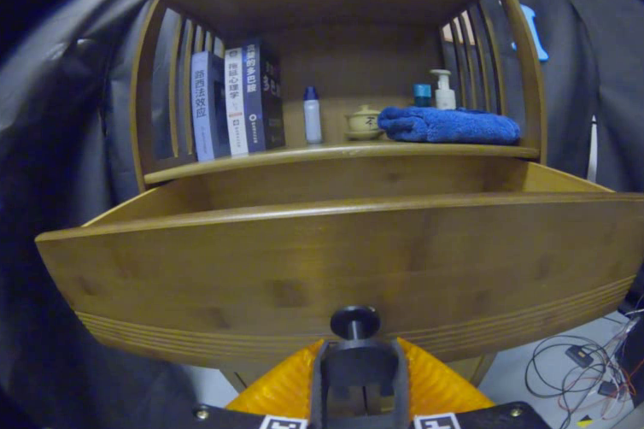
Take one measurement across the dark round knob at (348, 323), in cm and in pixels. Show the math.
Actual size ~ 2.8 cm
Edge pixels: (330, 323), (380, 323)
Size in the image = 380 - 330 = 50 px
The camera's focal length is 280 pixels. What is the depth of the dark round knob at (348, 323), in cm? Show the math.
Distance = focal length * actual size / size in the image = 280 * 2.8 / 50 = 15.7 cm
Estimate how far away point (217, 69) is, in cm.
38.5
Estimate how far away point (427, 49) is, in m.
0.53
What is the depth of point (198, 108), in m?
0.39
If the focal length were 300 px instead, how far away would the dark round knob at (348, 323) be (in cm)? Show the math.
Distance = focal length * actual size / size in the image = 300 * 2.8 / 50 = 16.8 cm
